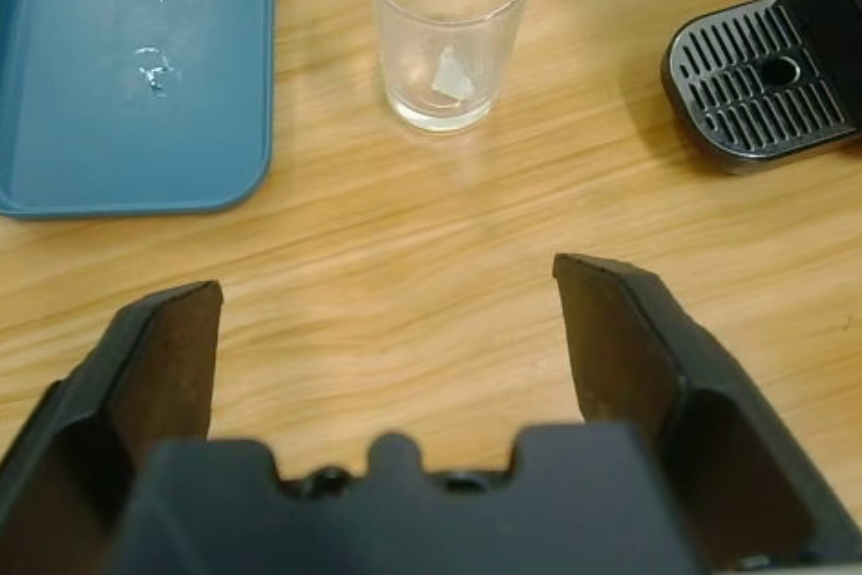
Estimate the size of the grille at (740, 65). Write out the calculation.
Physical size ~ 8.0 cm
Opposite edges: (712, 15), (789, 150)
Size in pixels = sqrt((789 - 712)**2 + (150 - 15)**2) = 155 px
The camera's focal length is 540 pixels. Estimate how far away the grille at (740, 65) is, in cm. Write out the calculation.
Distance from the camera = focal length * physical size / size in pixels = 540 * 8.0 / 155 = 27.9 cm
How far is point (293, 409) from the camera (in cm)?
27.3
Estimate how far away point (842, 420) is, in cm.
25.7
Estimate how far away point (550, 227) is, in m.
0.28
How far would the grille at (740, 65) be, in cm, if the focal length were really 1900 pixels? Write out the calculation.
Distance from the camera = focal length * physical size / size in pixels = 1900 * 8.0 / 155 = 98.1 cm
